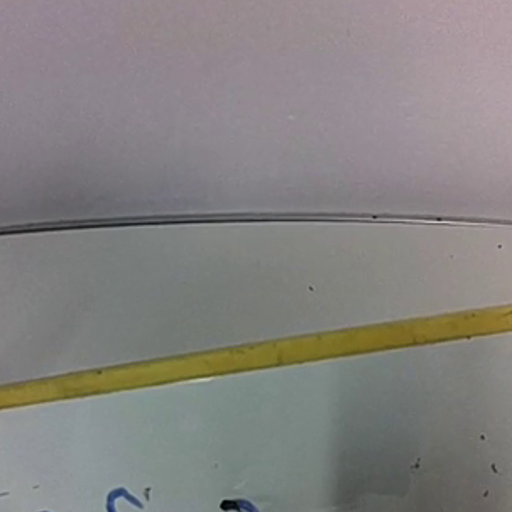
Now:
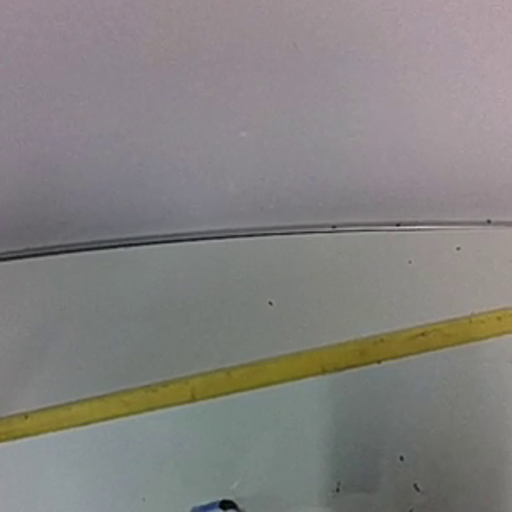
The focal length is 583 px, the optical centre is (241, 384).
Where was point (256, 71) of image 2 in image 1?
[306, 56]
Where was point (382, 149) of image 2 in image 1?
[428, 142]
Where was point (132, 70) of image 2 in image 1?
[181, 47]
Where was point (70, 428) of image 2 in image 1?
[144, 387]
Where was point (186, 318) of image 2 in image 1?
[225, 298]
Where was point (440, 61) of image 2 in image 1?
[491, 58]
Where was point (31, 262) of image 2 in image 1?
[65, 235]
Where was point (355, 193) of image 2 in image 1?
[398, 185]
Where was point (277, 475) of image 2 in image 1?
[358, 447]
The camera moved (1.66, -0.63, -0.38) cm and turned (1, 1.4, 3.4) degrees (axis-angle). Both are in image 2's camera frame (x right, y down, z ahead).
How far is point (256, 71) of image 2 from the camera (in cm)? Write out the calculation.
Same point in image 1: (306, 56)
Lens distortion: too large to triangulate
Depth by eye ≈ 46.8 cm
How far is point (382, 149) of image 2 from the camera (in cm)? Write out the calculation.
Same point in image 1: (428, 142)
Lens distortion: too large to triangulate
Depth by eye ≈ 50.0 cm
